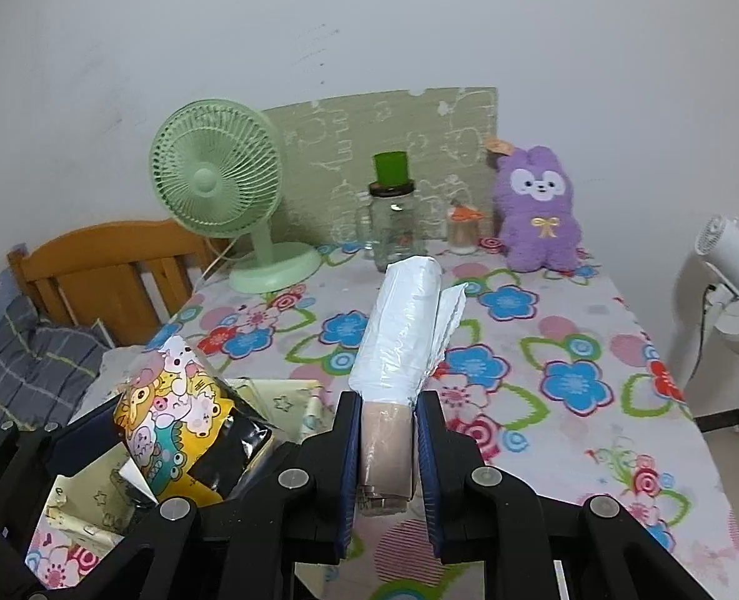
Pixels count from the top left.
| pixel (565, 413) depth value (cm) | 33 |
| pixel (600, 239) camera depth (cm) | 67 |
| distance from camera to pixel (303, 138) (cm) | 67 |
| spatial distance pixel (440, 151) to pixel (565, 413) (cm) | 50 |
| line length pixel (415, 578) to pixel (600, 239) (cm) | 70 |
| pixel (162, 128) distance from viewpoint (cm) | 46 |
